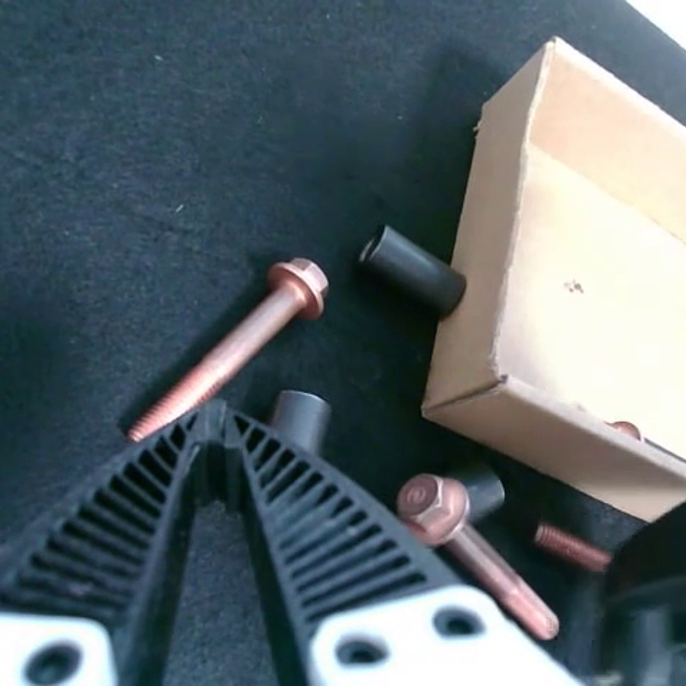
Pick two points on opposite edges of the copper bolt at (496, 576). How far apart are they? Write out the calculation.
Actual size ~ 6.5 cm
Opposite edges: (412, 479), (550, 638)
Size in pixels = sqrt((550 - 412)**2 + (638 - 479)**2) = 211 px
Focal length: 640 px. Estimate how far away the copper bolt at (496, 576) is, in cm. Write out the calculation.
Distance from the camera = focal length * actual size / size in pixels = 640 * 6.5 / 211 = 19.7 cm
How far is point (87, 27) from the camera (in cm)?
22.5
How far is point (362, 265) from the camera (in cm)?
22.4
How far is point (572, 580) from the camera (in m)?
0.217
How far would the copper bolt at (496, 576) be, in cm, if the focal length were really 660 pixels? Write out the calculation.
Distance from the camera = focal length * actual size / size in pixels = 660 * 6.5 / 211 = 20.3 cm
